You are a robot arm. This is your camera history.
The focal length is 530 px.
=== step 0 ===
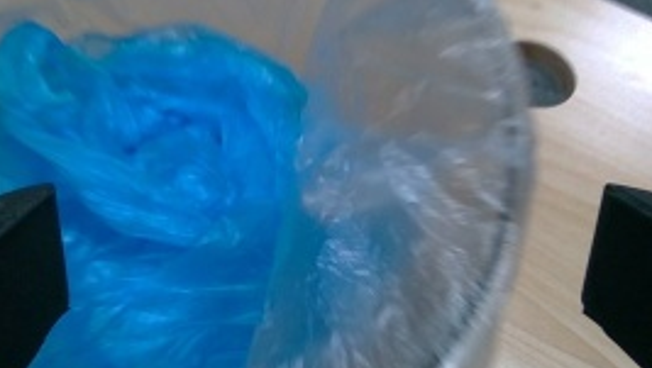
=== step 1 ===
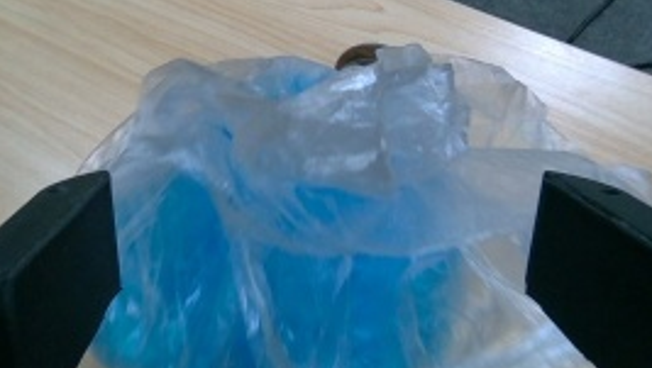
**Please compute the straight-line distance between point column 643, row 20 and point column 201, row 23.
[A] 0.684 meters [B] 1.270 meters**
B

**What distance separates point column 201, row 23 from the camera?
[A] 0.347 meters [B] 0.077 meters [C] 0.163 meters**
A

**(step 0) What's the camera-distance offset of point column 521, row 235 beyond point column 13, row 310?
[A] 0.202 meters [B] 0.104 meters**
A

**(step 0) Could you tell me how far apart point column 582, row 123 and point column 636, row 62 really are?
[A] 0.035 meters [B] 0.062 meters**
B

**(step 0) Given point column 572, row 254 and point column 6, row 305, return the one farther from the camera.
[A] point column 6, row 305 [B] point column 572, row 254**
B

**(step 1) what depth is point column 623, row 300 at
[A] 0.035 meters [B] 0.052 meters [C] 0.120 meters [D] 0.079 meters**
D

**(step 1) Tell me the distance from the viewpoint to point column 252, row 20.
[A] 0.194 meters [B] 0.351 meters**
B

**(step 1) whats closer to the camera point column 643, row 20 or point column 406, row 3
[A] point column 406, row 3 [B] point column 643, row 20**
A

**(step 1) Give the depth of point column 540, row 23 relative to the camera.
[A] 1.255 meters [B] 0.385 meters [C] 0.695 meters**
A

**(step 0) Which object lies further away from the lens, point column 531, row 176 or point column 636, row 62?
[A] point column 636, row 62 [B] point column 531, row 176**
A

